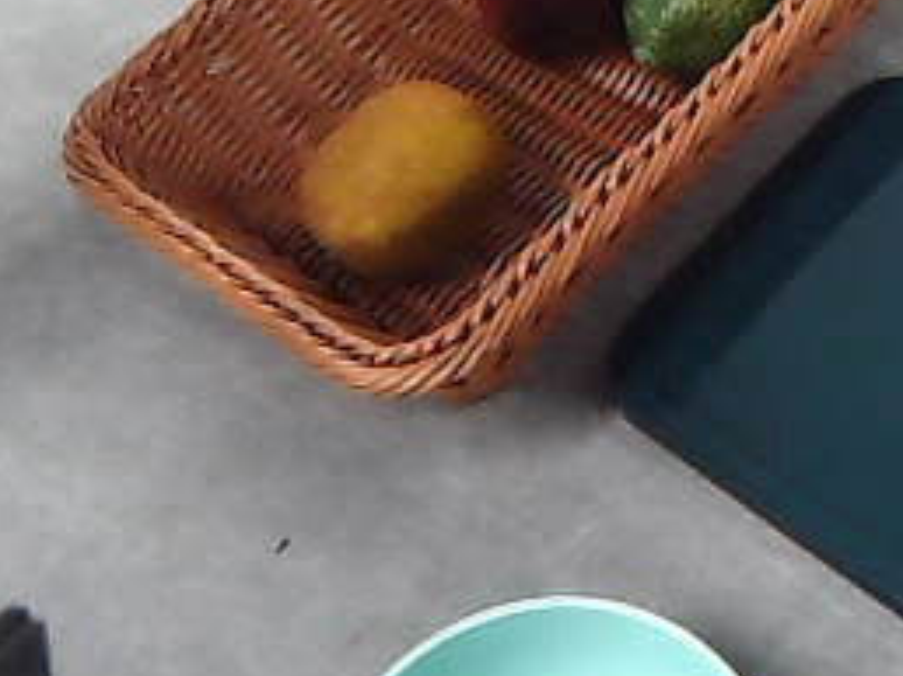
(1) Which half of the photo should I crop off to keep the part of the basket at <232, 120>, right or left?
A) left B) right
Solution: B
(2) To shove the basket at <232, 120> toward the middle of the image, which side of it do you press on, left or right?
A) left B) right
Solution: A
